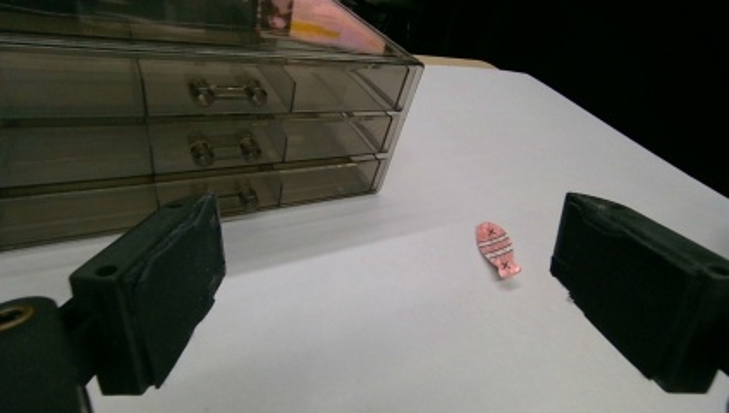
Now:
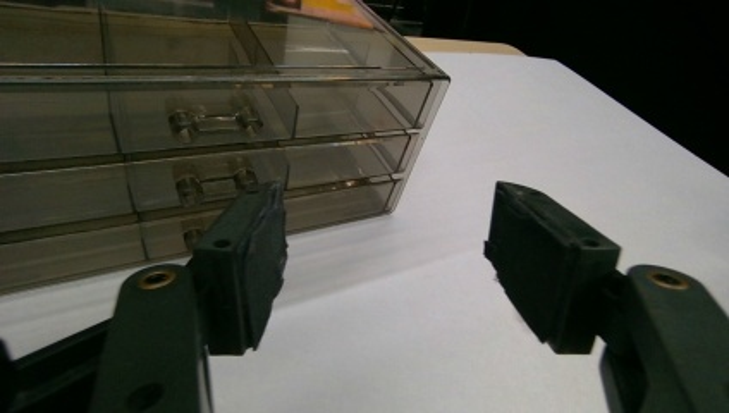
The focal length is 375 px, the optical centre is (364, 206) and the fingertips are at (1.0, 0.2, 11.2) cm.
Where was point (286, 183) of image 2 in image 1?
[284, 155]
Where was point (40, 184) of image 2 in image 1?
[73, 140]
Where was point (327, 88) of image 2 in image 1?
[316, 69]
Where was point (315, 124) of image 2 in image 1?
[310, 101]
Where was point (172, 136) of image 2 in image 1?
[191, 100]
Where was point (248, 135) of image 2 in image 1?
[254, 103]
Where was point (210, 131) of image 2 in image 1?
[224, 97]
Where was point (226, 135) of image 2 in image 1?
[237, 101]
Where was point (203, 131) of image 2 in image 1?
[218, 96]
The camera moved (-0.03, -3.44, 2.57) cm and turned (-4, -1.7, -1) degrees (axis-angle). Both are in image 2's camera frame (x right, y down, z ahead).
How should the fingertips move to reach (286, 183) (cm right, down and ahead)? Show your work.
In image 1: (284, 155)
Lens distortion: small
Without the rotation = (284, 155) rotated by (4, 1.7, 1) degrees = (296, 127)
Parallax in y = 127 − 183 = -56 px
Pixels from centre = 127 − 206 = -79 px
Depth = (focal length × move down − pixels from centre × move ahead) ÷ parallax = (375 × (-3.44) − (-79) × 2.57) ÷ (-56) = (-1290 − (-203.03)) ÷ (-56) = -1086.97 ÷ (-56) = 19.4 cm
Right of the camera = (x − centre x) × depth ÷ focal length = (286 − 364) × 19.4 ÷ 375 = -4.0 cm
Down from the camera = (y − centre y) × depth ÷ focal length = (183 − 206) × 19.4 ÷ 375 = -1.2 cm
Offset = (right, down, depth) − fingertips = (-4.0, -1.2, 19.4) − (1.0, 0.2, 11.2) = (-5.0, -1.4, 8.2) cm
Between the fingers? no
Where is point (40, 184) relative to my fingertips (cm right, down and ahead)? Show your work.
In image 1: (73, 140)
Lens distortion: small
Without the rotation = (73, 140) rotated by (4, 1.7, 1) degrees = (88, 109)
Parallax in y = 109 − 184 = -75 px
Pixels from centre = 109 − 206 = -97 px
Depth = (focal length × move down − pixels from centre × move ahead) ÷ parallax = (375 × (-3.44) − (-97) × 2.57) ÷ (-75) = (-1290 − (-249.29)) ÷ (-75) = -1040.71 ÷ (-75) = 13.9 cm
Right of the camera ≈ -12.2 cm
Down from the camera ≈ -0.8 cm
Offset = (right, down, depth) − fingertips = (-12.2, -0.8, 13.9) − (1.0, 0.2, 11.2) = (-13.2, -1.0, 2.7) cm
Between the fingers? no
